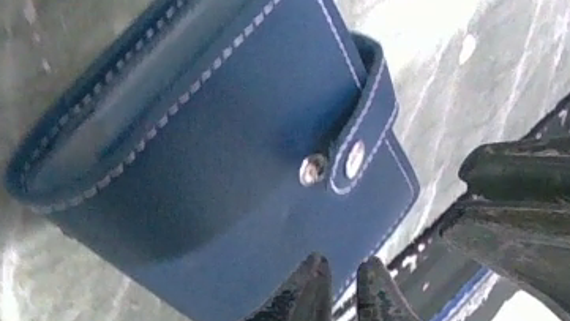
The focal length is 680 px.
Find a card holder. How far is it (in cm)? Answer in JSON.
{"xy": [210, 149], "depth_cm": 15.0}
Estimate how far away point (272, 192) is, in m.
0.169
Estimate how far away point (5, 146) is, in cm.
12.9
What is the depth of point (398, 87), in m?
0.222
